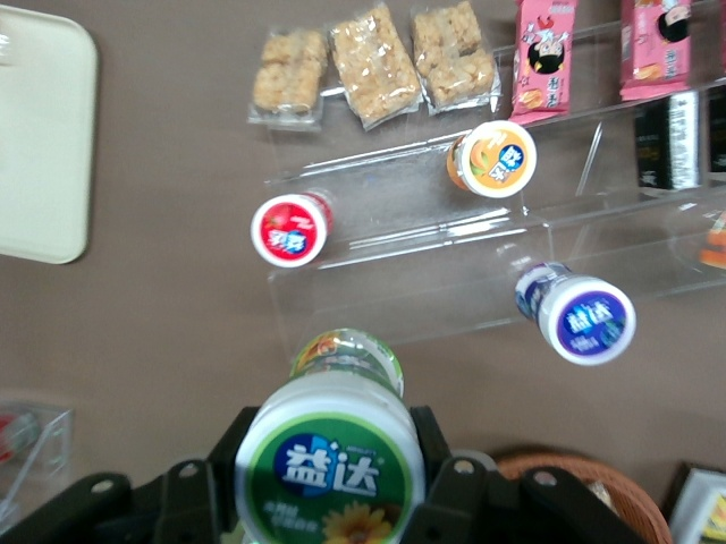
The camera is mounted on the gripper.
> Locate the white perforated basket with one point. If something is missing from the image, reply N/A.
N/A
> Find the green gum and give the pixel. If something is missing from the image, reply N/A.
(331, 467)
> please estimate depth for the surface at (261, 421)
11.8 cm
